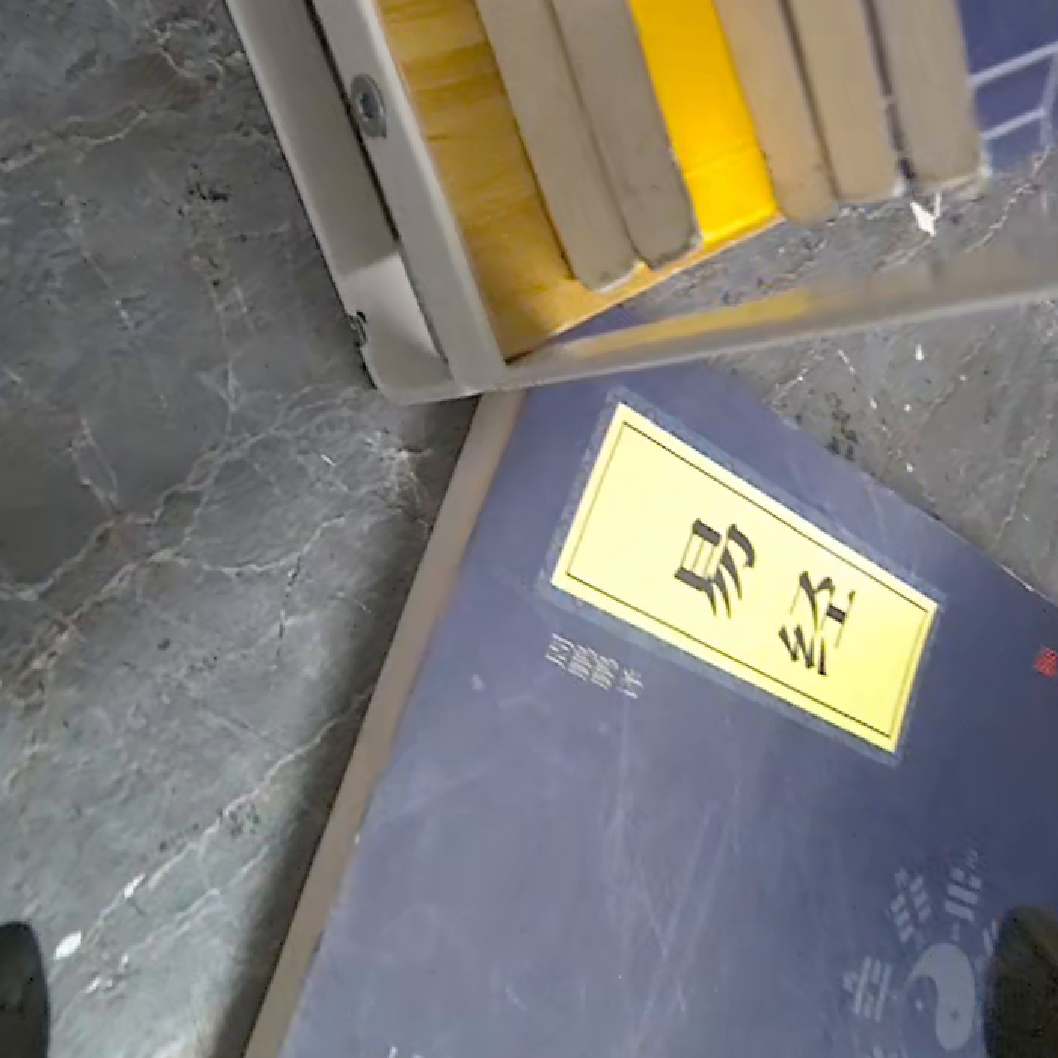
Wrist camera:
[request] Can you estimate how wide the yellow cover label at (692, 553) actually is?
A) 1.1 cm
B) 3.2 cm
C) 5.5 cm
D) 1.9 cm
[reply] B
[request] How far are the blue book at (742, 736) and the yellow cover label at (692, 553) from each other?
A) 3.5 cm
B) 7.3 cm
[reply] A
[request] Guess how far the blue book at (742, 736) is from the lens.
A) 3.9 cm
B) 6.6 cm
C) 19.0 cm
D) 11.2 cm
[reply] C
